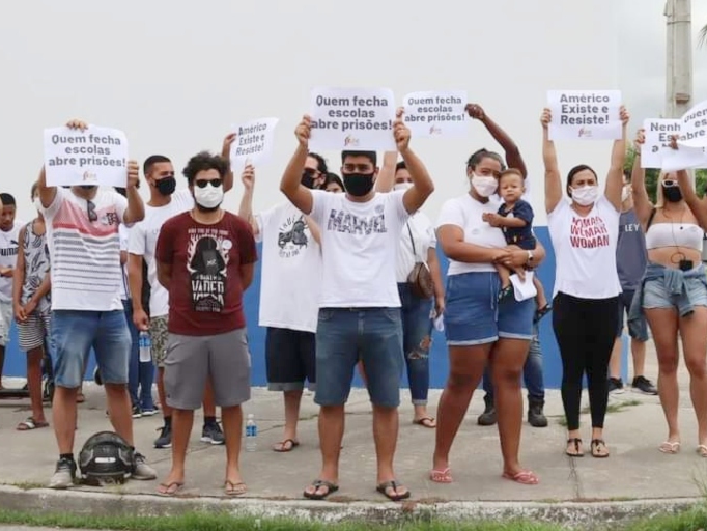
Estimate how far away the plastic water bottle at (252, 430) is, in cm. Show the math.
Opposite edges: (251, 413), (251, 451)
Actual span ≈ 27.5 cm
Apparent span = 451 - 413 = 38 px
Focal length ≈ 950 px
Depth = focal length · actual span / apparent span = 950 · 27.5 / 38 = 687.5 cm
